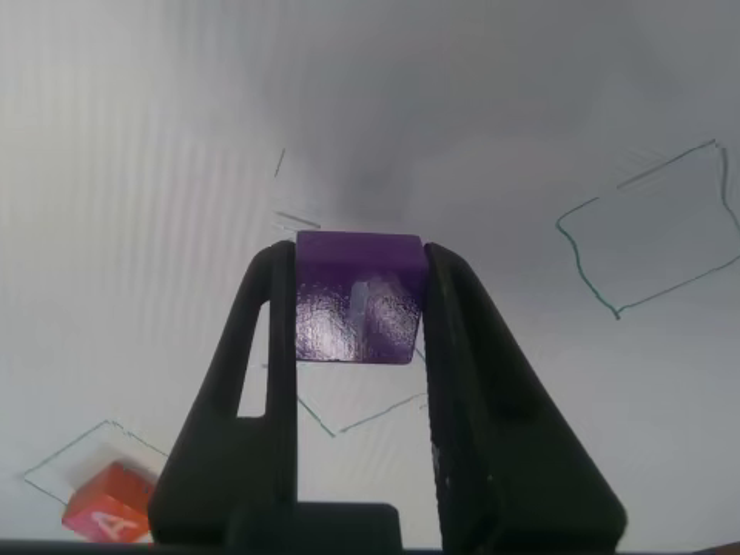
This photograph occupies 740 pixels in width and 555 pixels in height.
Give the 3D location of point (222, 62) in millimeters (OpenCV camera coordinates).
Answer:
(-40, -58, 131)

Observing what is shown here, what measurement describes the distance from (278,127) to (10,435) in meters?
0.165

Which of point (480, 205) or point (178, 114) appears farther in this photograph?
point (480, 205)

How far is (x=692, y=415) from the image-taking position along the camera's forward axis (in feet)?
0.711

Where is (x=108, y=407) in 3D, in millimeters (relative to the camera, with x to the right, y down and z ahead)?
(-101, 50, 183)

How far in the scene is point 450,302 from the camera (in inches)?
4.05

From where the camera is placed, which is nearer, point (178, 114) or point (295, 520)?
point (295, 520)

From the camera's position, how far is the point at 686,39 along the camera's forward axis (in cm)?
14.5

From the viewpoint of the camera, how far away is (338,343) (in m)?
0.122

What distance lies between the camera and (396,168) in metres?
0.152

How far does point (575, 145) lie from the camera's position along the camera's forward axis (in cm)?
15.5

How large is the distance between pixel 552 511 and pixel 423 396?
13.1cm

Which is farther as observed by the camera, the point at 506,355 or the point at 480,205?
the point at 480,205

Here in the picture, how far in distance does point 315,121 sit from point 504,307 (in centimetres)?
9.2

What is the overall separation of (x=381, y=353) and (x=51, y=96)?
114mm

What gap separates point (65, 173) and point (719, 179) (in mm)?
199

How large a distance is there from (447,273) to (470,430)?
0.041 metres

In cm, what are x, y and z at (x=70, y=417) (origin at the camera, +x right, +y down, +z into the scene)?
(-11.7, 5.5, 18.4)

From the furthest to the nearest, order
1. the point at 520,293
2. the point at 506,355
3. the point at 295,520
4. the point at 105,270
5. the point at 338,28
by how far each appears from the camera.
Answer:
the point at 520,293 → the point at 105,270 → the point at 338,28 → the point at 506,355 → the point at 295,520

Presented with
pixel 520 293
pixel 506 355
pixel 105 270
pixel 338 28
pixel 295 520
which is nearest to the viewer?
pixel 295 520

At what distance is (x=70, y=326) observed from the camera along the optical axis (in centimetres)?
16.4

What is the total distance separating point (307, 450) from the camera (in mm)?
205

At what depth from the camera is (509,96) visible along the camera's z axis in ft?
0.479
